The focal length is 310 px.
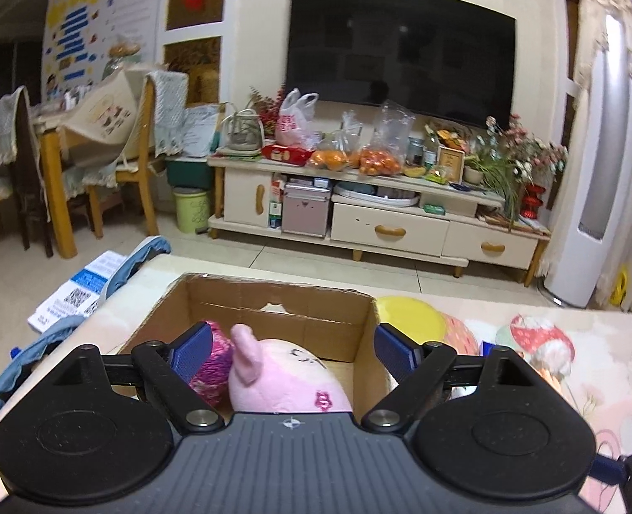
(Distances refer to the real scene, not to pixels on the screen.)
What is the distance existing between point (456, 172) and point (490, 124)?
0.296m

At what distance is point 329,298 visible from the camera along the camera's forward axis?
0.969ft

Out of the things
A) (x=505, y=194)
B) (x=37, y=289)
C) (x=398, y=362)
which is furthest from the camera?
(x=505, y=194)

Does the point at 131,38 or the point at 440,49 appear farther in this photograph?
the point at 131,38

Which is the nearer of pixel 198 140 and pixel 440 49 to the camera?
pixel 440 49

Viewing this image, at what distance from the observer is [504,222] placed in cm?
126.3

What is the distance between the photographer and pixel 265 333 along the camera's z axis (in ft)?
1.020

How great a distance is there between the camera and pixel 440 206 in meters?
1.309

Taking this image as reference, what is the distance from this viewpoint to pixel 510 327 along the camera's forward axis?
16.82 inches

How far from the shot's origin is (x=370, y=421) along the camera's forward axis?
62 millimetres

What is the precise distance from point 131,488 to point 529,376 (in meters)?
0.104

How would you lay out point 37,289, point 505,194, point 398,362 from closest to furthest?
point 398,362
point 37,289
point 505,194

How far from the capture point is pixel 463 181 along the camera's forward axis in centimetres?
133.8

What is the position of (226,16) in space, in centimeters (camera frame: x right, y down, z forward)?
(-46.4, -137.2, 134.7)

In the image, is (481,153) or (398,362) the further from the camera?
(481,153)

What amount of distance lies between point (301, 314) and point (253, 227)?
4.050 feet

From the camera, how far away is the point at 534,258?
1.293 meters

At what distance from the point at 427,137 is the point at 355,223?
1.905 ft

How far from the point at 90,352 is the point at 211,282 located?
214 mm

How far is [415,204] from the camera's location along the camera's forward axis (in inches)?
52.52

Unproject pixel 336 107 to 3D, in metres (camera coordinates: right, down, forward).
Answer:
(0.113, -0.722, 1.403)

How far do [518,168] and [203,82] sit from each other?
174.6 cm

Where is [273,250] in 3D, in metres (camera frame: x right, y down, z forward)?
(-0.203, -0.034, 1.507)
